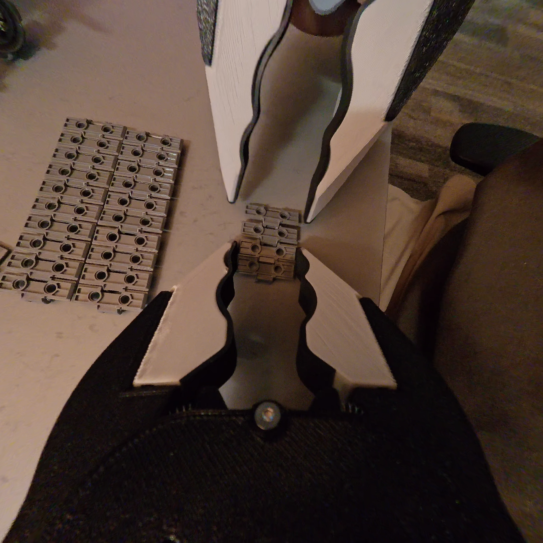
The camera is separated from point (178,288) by 0.10 metres.
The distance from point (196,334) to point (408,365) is 0.07 metres.
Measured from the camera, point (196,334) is 0.08 metres away.
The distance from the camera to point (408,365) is 0.07 metres.
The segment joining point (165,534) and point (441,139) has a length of 1.62 metres.
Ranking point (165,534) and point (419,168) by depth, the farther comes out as point (419,168).
